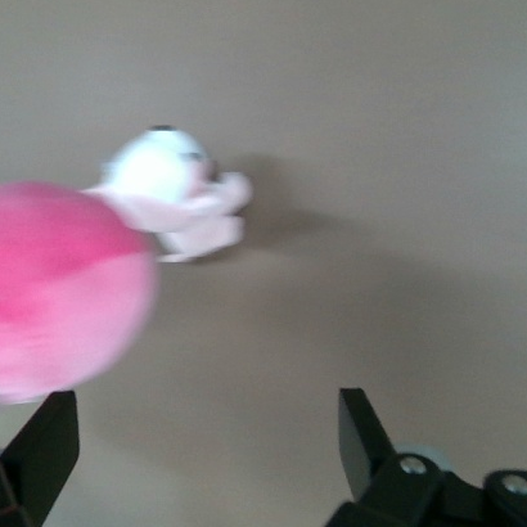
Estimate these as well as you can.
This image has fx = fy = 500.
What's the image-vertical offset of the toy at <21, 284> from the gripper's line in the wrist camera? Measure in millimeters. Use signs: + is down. -16
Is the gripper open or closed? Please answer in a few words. It is open.
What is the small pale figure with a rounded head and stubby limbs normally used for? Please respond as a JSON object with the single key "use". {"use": "play"}
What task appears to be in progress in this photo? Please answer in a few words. Picking up or moving soft toys
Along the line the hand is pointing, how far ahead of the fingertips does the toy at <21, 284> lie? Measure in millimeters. 93
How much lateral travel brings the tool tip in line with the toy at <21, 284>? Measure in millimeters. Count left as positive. 101
